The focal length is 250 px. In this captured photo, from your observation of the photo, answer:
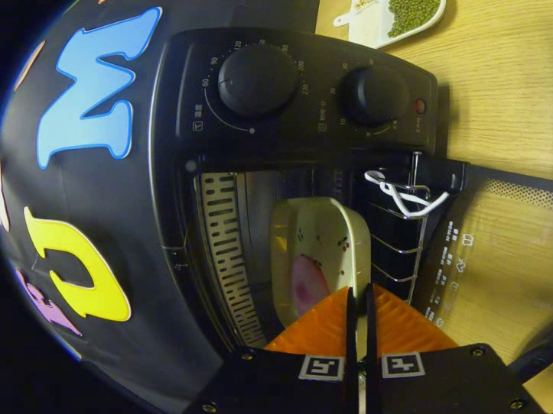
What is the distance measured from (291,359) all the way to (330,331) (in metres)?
0.032

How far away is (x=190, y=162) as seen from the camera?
0.108 metres

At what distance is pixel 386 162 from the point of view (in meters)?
0.137

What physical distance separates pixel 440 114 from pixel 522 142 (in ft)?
0.246

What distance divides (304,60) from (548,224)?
6.85 inches

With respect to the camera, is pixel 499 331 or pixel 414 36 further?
pixel 414 36

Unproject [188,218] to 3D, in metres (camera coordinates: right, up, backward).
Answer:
(-0.045, -0.007, -0.118)

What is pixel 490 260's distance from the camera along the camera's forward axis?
4.60 inches

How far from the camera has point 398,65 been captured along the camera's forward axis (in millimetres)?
111

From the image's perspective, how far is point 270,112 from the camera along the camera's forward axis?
3.98 inches

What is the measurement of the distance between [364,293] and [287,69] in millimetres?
141

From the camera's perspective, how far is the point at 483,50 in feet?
0.286

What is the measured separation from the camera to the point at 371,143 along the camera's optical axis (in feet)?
0.412

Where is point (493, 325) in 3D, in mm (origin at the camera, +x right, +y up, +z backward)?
(151, -113, -110)

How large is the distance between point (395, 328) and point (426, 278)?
124 millimetres

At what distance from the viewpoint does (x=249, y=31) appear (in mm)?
89

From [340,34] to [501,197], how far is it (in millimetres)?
311

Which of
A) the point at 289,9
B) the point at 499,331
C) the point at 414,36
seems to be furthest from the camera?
the point at 289,9

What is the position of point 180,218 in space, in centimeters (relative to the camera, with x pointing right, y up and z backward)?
(-4.8, -0.7, -11.3)

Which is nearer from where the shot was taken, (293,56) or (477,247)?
(293,56)

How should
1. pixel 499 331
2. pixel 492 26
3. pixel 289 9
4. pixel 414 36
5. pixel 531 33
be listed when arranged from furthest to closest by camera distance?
pixel 289 9 → pixel 414 36 → pixel 499 331 → pixel 492 26 → pixel 531 33

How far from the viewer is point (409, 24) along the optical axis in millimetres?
129
